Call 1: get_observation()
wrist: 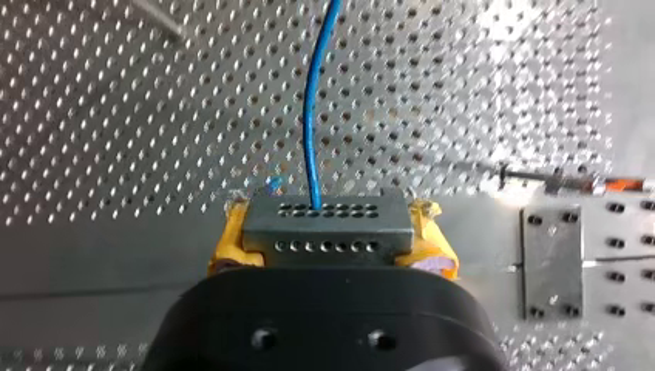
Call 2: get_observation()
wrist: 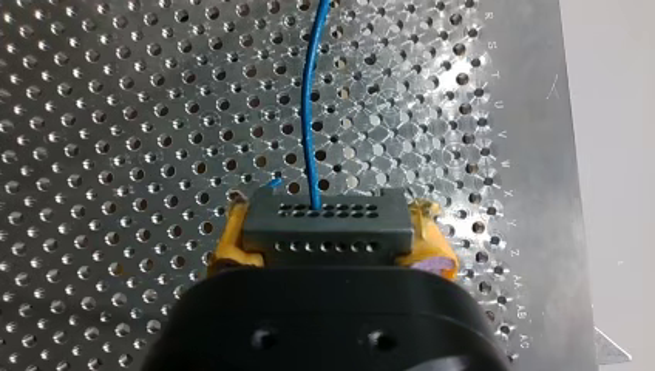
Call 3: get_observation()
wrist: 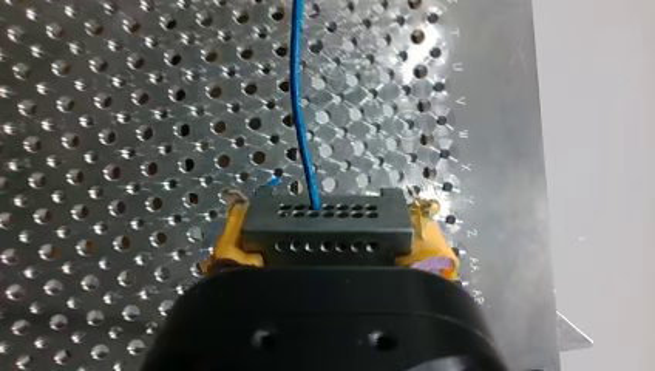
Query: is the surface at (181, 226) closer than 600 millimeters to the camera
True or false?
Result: true
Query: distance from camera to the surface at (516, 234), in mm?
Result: That's 300 millimeters.
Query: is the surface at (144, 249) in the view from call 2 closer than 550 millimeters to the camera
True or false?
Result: true
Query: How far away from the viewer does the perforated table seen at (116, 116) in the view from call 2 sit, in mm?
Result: Roughly 320 millimeters from the viewpoint.
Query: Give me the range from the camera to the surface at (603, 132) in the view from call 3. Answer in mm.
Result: It's roughly 310 millimeters from the lens.
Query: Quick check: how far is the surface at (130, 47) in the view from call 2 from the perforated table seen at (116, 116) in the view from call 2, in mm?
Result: It's about 49 millimeters.
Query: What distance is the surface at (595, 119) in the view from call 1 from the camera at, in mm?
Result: It's about 414 millimeters away.
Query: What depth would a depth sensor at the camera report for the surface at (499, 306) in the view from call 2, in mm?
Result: That's 329 millimeters.
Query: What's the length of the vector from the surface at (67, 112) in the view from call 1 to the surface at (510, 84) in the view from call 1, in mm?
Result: About 393 millimeters, straight-line.
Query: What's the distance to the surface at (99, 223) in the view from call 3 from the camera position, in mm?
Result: Close to 267 millimeters.
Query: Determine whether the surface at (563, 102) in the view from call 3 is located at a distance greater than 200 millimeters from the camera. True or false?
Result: true
